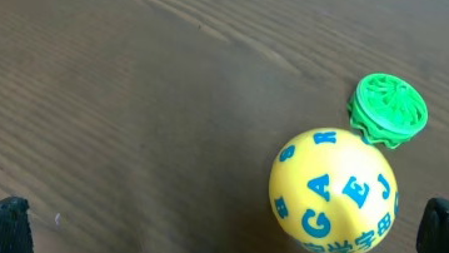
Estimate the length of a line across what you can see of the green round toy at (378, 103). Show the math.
Real size ≈ 4.9 cm
Edge pixels: (359, 84), (412, 137)
Apparent size = √((412 − 359)² + (137 − 84)²) = 75 px
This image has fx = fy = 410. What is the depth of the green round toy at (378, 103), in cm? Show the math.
Distance = focal length × real size / apparent size = 410 × 4.9 / 75 = 26.8 cm
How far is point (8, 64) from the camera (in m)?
0.269
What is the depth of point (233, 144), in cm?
26.2
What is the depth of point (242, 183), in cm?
24.4
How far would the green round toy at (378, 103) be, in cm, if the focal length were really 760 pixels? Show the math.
Distance = focal length × real size / apparent size = 760 × 4.9 / 75 = 49.7 cm
